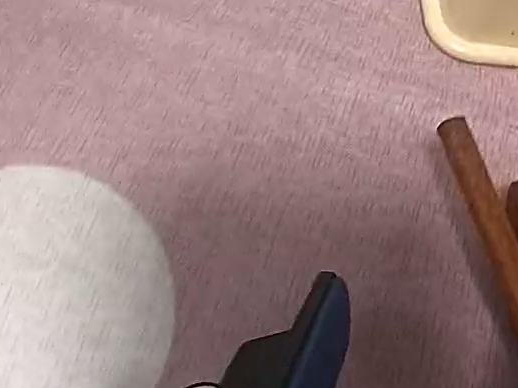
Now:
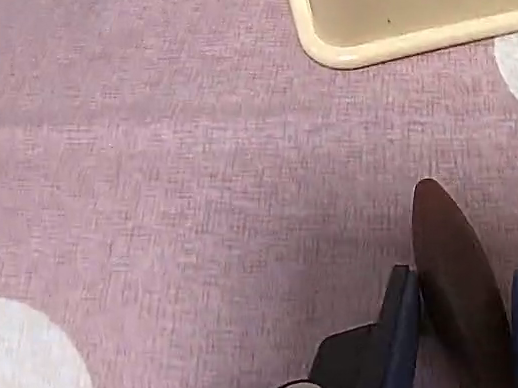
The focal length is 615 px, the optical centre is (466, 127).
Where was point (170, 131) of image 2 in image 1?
[292, 63]
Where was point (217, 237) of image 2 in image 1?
[327, 176]
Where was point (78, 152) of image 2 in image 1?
[191, 52]
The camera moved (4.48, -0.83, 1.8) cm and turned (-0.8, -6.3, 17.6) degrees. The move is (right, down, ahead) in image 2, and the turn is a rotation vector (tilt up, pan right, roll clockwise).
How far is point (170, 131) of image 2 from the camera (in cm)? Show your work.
Same point in image 1: (292, 63)
Lens distortion: too large to triangulate
Depth ≈ 14.9 cm
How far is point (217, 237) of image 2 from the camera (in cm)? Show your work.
Same point in image 1: (327, 176)
Lens distortion: too large to triangulate
Depth ≈ 13.3 cm
